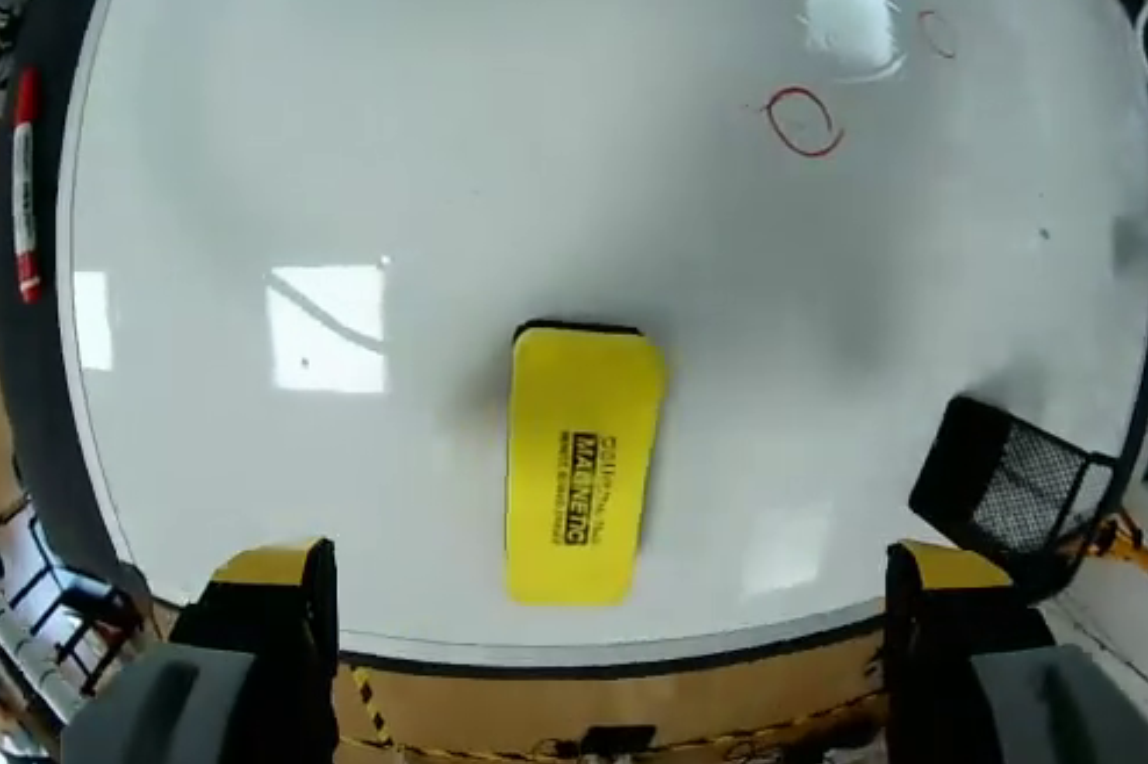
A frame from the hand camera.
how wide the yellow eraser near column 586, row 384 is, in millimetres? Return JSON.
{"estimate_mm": 47}

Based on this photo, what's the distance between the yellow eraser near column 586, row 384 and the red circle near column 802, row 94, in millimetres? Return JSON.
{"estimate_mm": 145}

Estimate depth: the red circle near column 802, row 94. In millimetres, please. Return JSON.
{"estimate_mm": 173}

